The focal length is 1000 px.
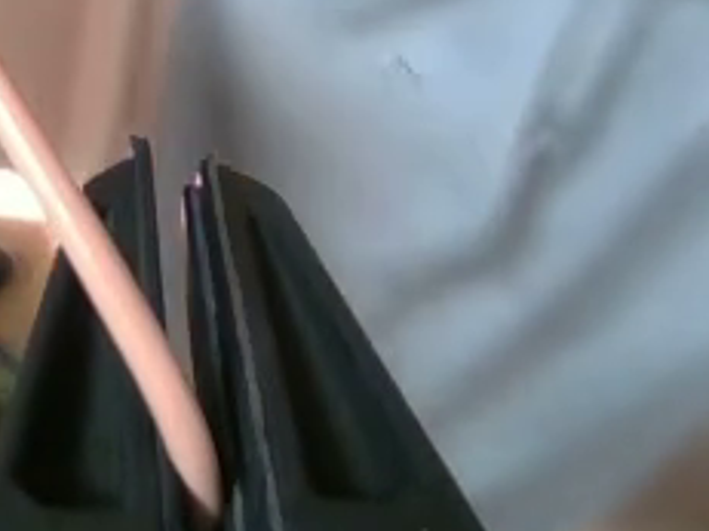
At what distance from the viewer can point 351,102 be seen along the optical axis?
0.378m

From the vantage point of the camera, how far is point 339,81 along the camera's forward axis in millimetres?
371

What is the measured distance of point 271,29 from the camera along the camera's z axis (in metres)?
0.352

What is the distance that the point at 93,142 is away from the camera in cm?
106.9
